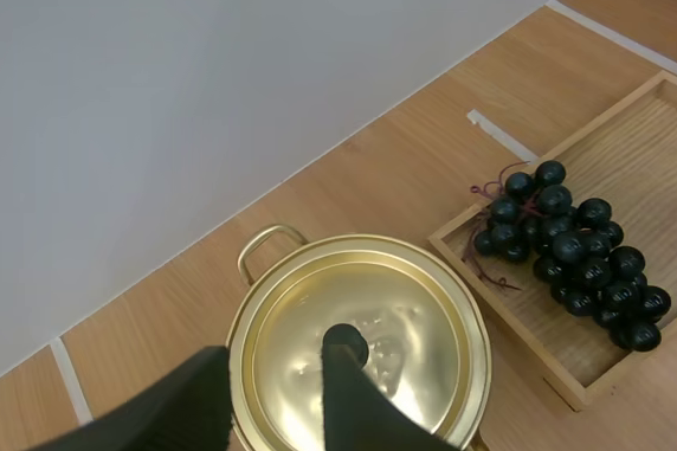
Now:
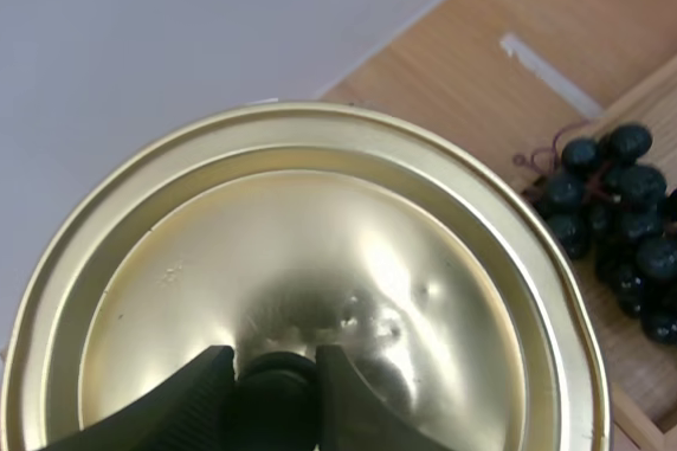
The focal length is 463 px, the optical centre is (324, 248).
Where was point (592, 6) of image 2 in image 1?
[534, 92]
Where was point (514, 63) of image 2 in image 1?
[477, 129]
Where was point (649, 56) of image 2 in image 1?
[576, 125]
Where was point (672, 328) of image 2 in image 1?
[583, 302]
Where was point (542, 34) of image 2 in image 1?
[498, 110]
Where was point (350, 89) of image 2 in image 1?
[354, 146]
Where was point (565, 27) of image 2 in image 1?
[514, 105]
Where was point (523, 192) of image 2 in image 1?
[478, 214]
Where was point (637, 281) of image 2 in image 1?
[558, 269]
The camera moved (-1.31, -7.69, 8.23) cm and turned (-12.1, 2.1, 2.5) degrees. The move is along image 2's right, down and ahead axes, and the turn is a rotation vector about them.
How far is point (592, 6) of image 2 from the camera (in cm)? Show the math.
Match in image 1: (534, 92)
Lens distortion: small
Without the rotation = (534, 92) rotated by (12.1, -2.1, -2.5) degrees = (524, -33)
Shift in x = 524 - 592 = -68 px
Pixels from centre = 524 - 324 = 200 px
Depth = (focal length * move right - pixels from centre * move ahead) / shift = (463 * (-1.31) - 200 * 8.23) / (-68) = (-606.53 - 1646) / (-68) = -2252.53 / (-68) = 33.1 cm
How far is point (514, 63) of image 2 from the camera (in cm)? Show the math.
Match in image 1: (477, 129)
Lens distortion: small
Without the rotation = (477, 129) rotated by (12.1, -2.1, -2.5) degrees = (462, 12)
Shift in x = 462 - 514 = -52 px
Pixels from centre = 462 - 324 = 138 px
Depth = (focal length * move right - pixels from centre * move ahead) / shift = (463 * (-1.31) - 138 * 8.23) / (-52) = (-606.53 - 1135.74) / (-52) = -1742.27 / (-52) = 33.5 cm
